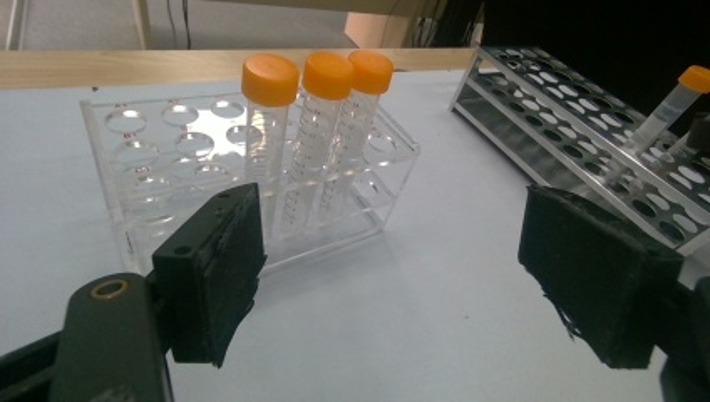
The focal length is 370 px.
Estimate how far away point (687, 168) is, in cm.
27.7
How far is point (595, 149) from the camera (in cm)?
32.3
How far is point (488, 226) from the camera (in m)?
0.29
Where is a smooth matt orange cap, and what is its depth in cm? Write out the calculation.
Position in the image: (374, 66)
Endpoints: (355, 72), (392, 72)
Span in the image = 392 - 355 = 37 px
Physical span ≈ 1.7 cm
Distance from the camera = focal length × physical span / span in the image = 370 × 1.7 / 37 = 17.0 cm
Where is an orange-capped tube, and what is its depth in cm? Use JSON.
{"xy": [270, 71], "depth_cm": 13.2}
